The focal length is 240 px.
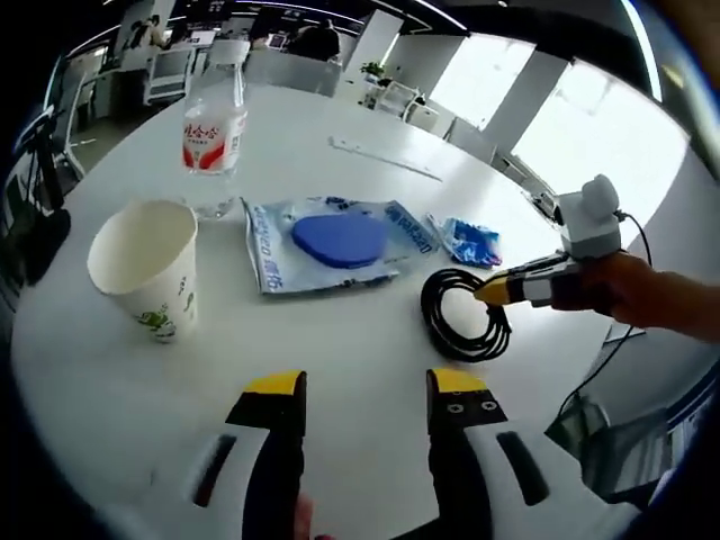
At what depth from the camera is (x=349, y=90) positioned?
2.479m

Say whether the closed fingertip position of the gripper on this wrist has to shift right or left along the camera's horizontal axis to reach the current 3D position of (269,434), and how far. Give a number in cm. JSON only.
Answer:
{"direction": "left", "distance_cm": 2.9}

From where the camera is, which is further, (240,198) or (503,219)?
(503,219)

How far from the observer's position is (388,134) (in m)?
0.656

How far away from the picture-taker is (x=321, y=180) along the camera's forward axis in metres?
0.323

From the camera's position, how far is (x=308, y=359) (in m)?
0.162

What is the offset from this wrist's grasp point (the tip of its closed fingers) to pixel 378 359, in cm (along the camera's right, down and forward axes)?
(1.2, 2.4, 6.1)

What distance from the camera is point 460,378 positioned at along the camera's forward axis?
0.291 feet

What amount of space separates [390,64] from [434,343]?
5.762m

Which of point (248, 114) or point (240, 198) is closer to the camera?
point (240, 198)

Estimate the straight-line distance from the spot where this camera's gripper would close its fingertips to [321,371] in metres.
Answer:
0.054

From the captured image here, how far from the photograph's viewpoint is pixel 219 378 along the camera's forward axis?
0.125m

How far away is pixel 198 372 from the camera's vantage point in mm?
119

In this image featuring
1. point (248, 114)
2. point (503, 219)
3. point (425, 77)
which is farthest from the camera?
point (425, 77)

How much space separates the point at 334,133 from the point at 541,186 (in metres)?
2.462

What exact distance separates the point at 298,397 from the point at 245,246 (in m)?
0.162

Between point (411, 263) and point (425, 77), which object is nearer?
point (411, 263)

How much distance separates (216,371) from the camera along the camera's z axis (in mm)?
126

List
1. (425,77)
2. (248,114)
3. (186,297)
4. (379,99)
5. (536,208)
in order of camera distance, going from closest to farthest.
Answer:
(186,297) → (248,114) → (536,208) → (379,99) → (425,77)

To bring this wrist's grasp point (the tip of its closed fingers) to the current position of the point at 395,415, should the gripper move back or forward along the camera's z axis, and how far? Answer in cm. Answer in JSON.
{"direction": "forward", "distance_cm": 3.3}

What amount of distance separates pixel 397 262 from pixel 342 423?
17.1 cm

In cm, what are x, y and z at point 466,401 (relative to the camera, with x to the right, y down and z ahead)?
(3.5, 4.7, 7.0)

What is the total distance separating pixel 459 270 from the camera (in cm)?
26.7

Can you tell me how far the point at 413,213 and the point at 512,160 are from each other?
2727 mm

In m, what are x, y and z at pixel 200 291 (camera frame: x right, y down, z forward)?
(-0.133, 0.019, 0.155)

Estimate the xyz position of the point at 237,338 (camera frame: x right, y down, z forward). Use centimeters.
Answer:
(-9.4, 5.0, 14.9)

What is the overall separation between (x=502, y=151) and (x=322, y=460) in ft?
10.570
